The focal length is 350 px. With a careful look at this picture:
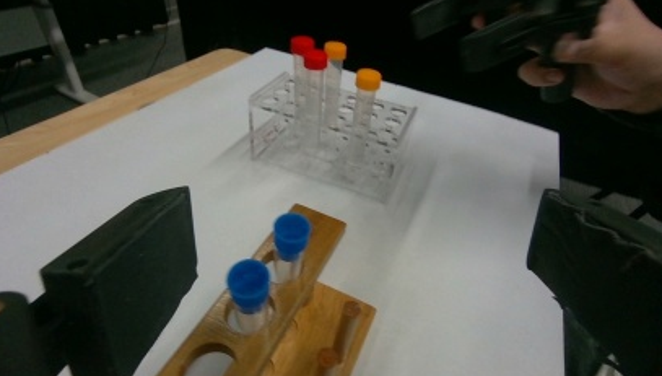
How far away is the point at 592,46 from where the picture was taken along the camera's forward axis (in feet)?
0.84

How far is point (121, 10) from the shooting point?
2126 millimetres

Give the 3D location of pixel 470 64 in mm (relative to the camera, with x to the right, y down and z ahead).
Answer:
(92, -81, 232)

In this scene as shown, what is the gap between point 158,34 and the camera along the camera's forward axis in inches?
92.18

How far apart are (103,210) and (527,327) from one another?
365 millimetres

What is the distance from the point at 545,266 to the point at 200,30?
159.6 cm

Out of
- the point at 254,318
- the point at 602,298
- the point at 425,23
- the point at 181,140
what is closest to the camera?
the point at 602,298

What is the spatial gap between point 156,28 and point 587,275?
2.88 meters

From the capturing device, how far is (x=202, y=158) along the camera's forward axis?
0.38 m

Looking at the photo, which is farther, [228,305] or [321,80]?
[321,80]

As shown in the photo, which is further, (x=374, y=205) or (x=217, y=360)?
(x=374, y=205)

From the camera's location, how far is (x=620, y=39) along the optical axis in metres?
0.25

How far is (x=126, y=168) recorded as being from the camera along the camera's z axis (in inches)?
14.07

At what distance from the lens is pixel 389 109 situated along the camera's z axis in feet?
1.19

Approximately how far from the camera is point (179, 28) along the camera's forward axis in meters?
2.46

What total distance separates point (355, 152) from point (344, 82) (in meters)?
0.26

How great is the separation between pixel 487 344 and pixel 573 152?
1.07 meters

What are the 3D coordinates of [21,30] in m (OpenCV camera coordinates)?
(-1.223, -0.625, 1.383)

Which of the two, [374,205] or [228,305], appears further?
[374,205]

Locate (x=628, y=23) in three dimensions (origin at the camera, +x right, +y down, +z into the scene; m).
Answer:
(0.215, -0.119, 0.255)

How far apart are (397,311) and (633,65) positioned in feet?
0.84

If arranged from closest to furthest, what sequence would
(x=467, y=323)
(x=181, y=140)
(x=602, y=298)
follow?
(x=602, y=298) → (x=467, y=323) → (x=181, y=140)

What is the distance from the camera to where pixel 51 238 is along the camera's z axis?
0.28 m
